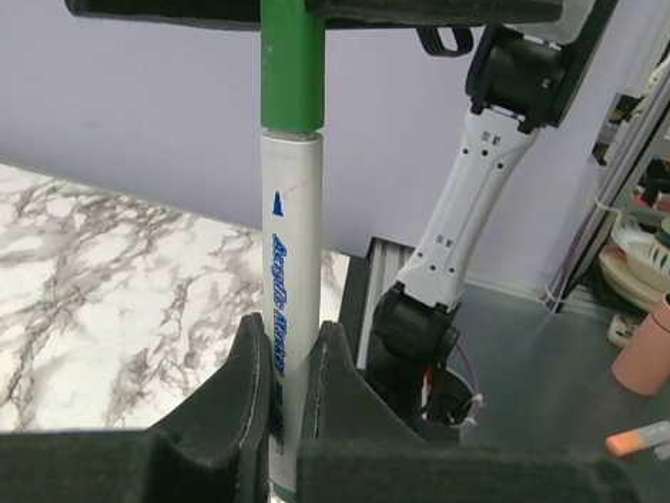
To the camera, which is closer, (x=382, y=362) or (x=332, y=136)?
(x=382, y=362)

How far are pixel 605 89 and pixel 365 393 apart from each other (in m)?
0.804

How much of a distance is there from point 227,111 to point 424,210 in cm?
33.7

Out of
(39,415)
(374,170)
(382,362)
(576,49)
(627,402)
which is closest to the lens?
(576,49)

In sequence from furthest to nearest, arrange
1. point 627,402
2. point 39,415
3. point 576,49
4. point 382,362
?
point 627,402 > point 382,362 > point 39,415 > point 576,49

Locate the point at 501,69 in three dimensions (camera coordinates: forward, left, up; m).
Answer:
(0.482, -0.142, 0.156)

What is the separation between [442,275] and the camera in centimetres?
55.5

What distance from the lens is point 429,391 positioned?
66.3 centimetres

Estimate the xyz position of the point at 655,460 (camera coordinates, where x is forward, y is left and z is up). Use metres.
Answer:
(0.664, -0.383, -0.251)

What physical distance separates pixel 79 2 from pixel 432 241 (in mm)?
490

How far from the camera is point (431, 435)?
24.28 inches

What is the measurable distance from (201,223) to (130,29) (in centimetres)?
29.4

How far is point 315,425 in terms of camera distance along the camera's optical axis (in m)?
0.082

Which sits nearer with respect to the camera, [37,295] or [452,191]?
[452,191]

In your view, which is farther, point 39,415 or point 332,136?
point 332,136

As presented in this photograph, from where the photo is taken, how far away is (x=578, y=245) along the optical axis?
842 mm

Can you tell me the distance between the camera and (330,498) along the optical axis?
0.105ft

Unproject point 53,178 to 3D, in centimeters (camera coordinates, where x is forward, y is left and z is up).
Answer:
(86.4, 44.1, 11.4)

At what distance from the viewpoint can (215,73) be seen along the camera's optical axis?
0.808 metres

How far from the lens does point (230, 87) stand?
32.12 inches

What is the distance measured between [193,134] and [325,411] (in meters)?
0.833

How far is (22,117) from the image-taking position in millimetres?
888

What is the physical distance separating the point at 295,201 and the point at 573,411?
70.1 cm
